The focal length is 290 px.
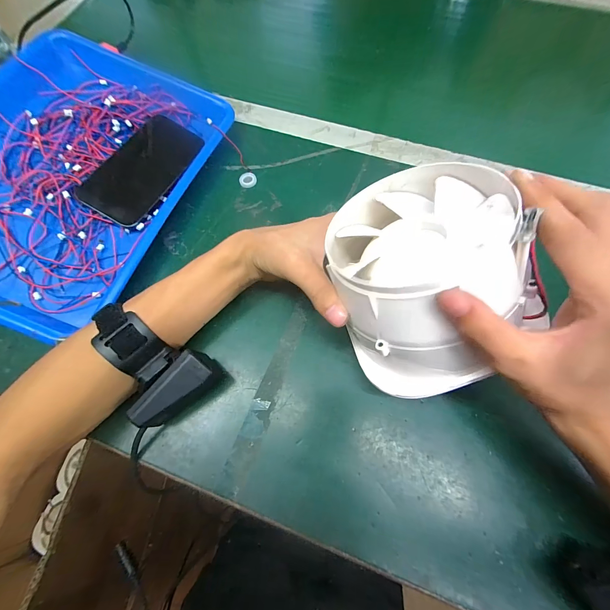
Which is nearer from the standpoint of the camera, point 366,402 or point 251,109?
point 366,402

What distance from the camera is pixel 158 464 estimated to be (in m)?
0.247

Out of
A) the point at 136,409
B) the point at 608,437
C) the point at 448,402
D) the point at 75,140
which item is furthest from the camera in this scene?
the point at 75,140

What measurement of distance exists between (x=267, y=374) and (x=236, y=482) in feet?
0.295

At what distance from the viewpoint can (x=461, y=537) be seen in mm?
219

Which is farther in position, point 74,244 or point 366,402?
point 74,244

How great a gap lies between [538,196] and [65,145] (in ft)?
1.476

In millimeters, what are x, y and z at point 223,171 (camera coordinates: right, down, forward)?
(-99, -163, 358)

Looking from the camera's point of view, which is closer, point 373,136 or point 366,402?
point 366,402

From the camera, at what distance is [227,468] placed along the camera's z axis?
24.1 centimetres

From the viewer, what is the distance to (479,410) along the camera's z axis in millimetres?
254

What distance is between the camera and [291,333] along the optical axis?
0.284 meters

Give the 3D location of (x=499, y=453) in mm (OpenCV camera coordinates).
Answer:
(162, 125, 241)

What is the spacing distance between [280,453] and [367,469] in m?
0.074

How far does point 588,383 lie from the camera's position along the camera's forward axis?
15.0 cm

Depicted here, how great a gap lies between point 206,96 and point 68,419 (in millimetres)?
378

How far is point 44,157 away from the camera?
0.326m

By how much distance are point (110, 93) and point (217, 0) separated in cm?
63.0

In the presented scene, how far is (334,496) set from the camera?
23.3 cm

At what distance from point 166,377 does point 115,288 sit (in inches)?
4.55

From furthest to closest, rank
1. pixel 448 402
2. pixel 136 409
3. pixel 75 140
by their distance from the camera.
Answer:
pixel 75 140
pixel 448 402
pixel 136 409

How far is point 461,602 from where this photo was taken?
20.3 centimetres

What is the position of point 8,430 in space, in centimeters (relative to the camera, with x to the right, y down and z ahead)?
(-19.6, 8.3, 19.3)
